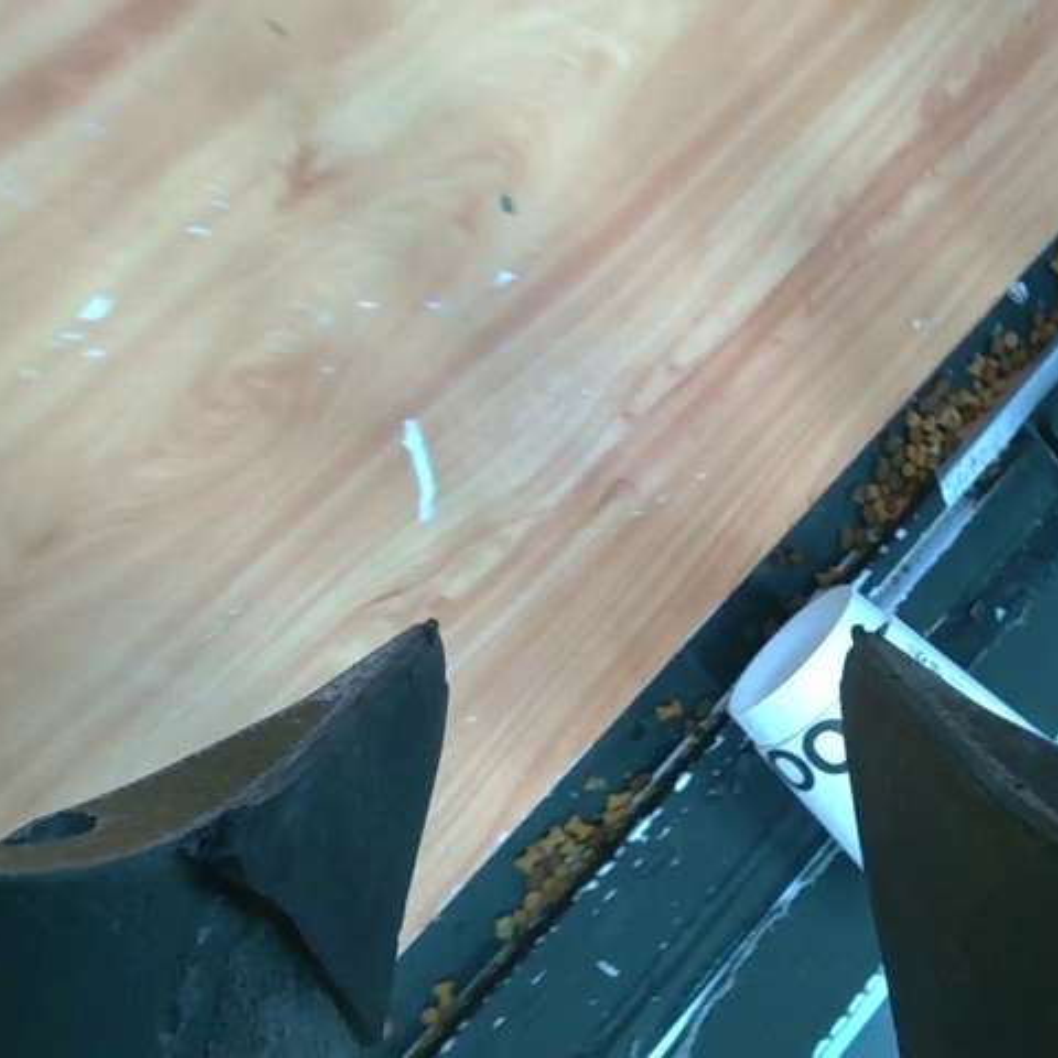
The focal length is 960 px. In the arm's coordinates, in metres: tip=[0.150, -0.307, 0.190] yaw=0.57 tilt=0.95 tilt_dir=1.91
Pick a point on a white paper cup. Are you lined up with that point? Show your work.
White paper cup: pixel (787, 693)
Going straight down, the gripper lands at: (473, 600)
Offset right in the image ≈ 0.094 m
Offset up in the image ≈ -0.028 m
Image right, in the arm's axes = (cos(yaw), sin(yaw)) = (cos(0.57), sin(0.57)) = (0.842, 0.540)
Image up, in the arm's axes = (-sin(yaw), cos(yaw)) = (-0.540, 0.842)
Move = offset right · image right + offset up · image up = 0.094 · (0.842, 0.540) + (-0.028) · (-0.540, 0.842) = (0.094, 0.027) m
New position = tip + move = (0.150, -0.307) + (0.094, 0.027) = (0.244, -0.280) m
Length of the move = √(0.094² + 0.027²) = 0.098 m
Lined up (within 0.02 m)? 0.098 ≥ 0.02, so no
